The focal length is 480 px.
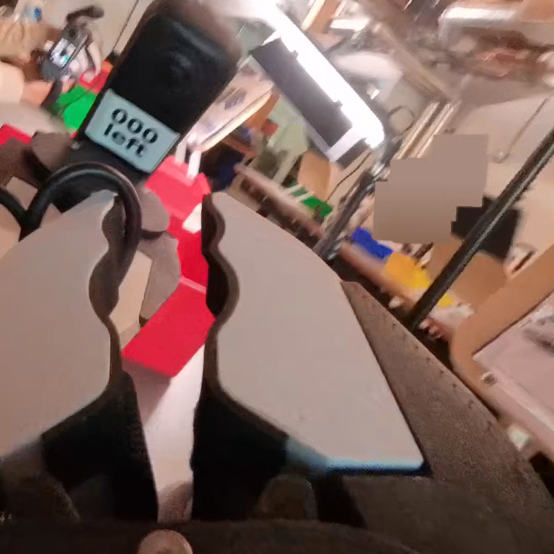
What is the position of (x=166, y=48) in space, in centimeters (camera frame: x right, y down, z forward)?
(-4.5, -9.3, 18.4)

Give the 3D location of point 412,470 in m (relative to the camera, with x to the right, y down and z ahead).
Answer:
(0.016, 0.025, 0.072)

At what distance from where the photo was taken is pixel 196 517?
345 mm

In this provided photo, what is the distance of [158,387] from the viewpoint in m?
0.45

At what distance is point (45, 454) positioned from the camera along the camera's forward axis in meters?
0.06

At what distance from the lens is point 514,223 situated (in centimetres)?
191.4

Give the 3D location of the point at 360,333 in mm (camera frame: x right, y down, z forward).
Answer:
(13, 9, 90)

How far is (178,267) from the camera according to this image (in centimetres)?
20.4

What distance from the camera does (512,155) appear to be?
18.184 ft

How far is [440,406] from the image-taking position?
0.265 feet

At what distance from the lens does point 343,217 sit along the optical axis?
3.167 ft

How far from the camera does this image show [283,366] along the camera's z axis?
0.08 meters
